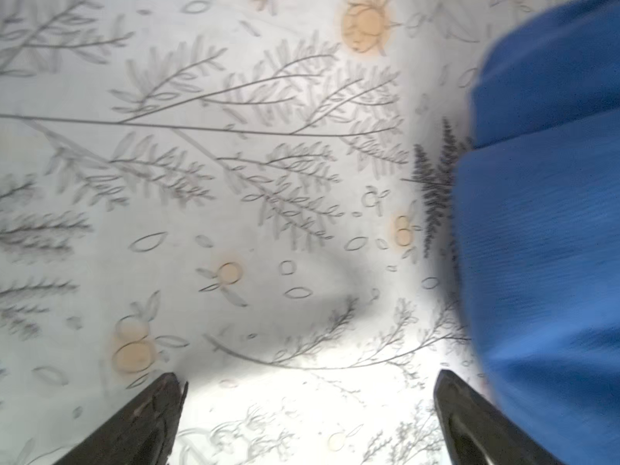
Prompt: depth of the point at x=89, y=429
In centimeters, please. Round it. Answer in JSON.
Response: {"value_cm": 9}

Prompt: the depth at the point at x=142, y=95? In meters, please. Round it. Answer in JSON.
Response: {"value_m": 0.08}

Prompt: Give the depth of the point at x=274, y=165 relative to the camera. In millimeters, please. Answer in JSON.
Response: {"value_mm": 98}

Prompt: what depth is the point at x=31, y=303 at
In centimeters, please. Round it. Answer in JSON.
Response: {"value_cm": 8}

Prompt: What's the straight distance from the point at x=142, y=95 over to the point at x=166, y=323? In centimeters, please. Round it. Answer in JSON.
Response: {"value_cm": 7}

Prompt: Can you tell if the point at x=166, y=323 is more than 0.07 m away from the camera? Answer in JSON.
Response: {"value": true}

